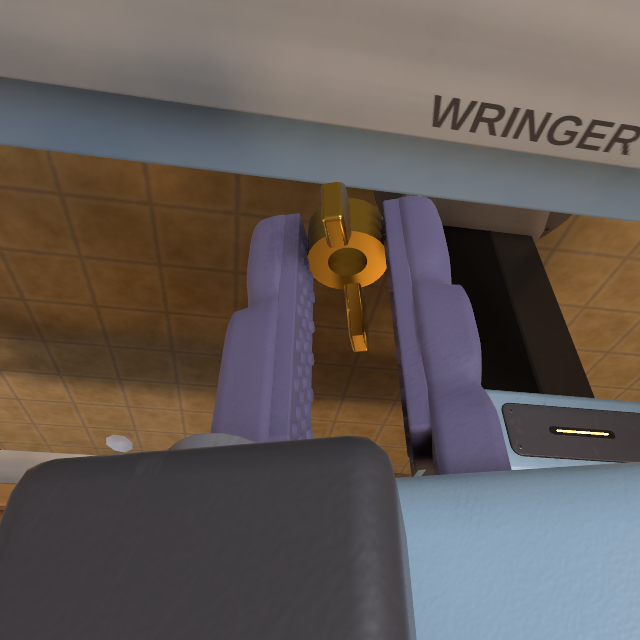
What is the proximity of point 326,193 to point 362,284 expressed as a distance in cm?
3.0

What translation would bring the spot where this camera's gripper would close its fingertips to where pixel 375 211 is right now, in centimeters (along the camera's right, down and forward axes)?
(1.5, -0.5, -0.5)

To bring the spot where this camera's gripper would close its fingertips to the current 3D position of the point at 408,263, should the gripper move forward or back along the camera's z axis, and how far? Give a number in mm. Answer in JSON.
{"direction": "back", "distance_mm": 22}

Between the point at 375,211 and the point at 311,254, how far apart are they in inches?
0.69

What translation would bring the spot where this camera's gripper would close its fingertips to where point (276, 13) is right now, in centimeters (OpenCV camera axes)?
(-1.2, -8.0, 4.5)

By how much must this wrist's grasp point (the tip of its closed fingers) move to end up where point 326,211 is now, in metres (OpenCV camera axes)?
(0.003, 0.000, -0.027)

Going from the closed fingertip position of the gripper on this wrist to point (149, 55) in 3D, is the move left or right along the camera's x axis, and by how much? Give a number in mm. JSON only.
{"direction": "left", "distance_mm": 56}

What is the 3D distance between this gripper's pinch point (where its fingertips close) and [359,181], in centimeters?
11.6

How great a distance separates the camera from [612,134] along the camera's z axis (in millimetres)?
195

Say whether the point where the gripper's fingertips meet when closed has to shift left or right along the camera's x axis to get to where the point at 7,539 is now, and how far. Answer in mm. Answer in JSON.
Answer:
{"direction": "left", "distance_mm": 21}

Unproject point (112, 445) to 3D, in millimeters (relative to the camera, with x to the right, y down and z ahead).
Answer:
(-18, 11, 43)

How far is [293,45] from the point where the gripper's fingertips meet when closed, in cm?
9.1

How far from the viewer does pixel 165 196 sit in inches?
51.41

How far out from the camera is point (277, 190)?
1290 mm

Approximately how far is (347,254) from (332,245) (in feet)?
0.083

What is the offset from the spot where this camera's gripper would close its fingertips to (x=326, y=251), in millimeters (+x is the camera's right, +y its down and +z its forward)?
(4, 4, -8)

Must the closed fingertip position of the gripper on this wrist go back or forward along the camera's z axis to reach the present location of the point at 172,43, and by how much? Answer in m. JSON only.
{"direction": "forward", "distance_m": 0.052}

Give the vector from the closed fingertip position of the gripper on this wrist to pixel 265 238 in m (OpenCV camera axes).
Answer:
(-0.009, 0.002, -0.010)

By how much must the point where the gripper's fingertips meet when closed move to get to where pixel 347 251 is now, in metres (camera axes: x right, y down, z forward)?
(0.009, 0.003, 0.002)

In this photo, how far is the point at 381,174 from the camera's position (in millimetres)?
220
